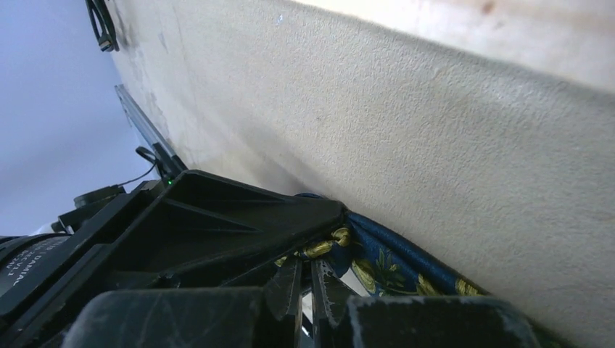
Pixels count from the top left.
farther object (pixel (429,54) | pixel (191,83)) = pixel (191,83)
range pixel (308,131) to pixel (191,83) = 15.9cm
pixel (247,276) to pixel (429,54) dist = 10.6cm
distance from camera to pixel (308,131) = 14.9cm
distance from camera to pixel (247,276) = 13.2cm
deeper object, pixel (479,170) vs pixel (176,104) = pixel (176,104)
